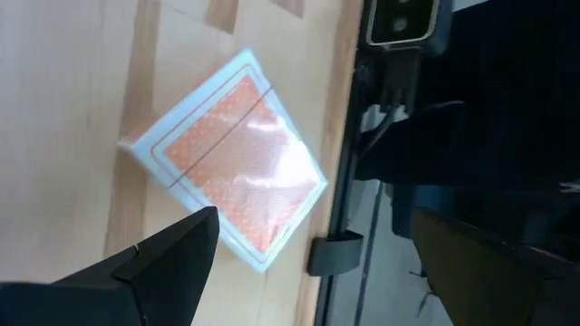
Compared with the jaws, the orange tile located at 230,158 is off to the left.
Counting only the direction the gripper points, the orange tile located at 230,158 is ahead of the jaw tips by 34 mm.
